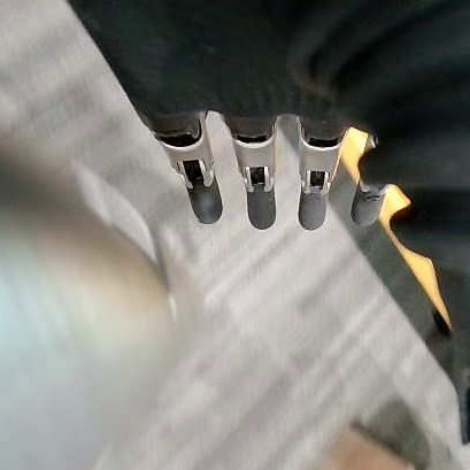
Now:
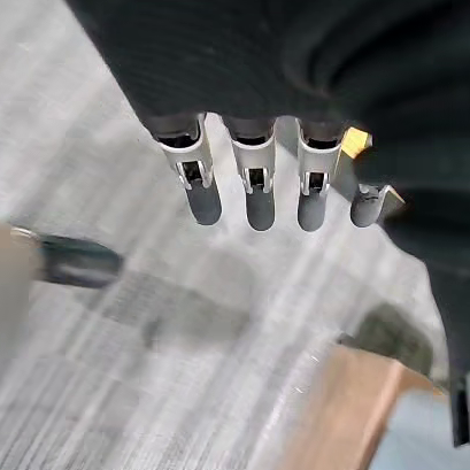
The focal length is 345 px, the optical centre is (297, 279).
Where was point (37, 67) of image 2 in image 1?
hidden
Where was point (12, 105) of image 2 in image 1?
[116, 119]
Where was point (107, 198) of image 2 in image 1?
[171, 218]
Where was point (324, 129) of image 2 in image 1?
on the gripper
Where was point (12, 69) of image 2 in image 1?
hidden
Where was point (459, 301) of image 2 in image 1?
on the gripper
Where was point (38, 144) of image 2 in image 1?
[128, 157]
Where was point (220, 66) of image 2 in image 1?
on the gripper
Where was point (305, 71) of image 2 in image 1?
on the gripper
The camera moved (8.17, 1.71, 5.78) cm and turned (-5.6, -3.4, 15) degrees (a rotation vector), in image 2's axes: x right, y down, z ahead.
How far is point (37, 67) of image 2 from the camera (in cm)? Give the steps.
Same point in image 1: hidden, so can't triangulate
Depth by eye ~ 48.5 cm
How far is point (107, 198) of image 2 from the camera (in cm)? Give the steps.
Same point in image 1: (171, 218)
Lens distortion: small
Without the rotation = (171, 218) rotated by (5.6, 3.4, -15) degrees = (176, 217)
Shift in x = 176 - 107 = 69 px
Pixels from centre = 176 - 297 = -121 px
Depth = (focal length * move right - pixels from centre * move ahead) / shift = (345 * 8.17 - (-121) * 5.78) / 69 = (2818.65 - (-699.38)) / 69 = 3518.03 / 69 = 51.0 cm
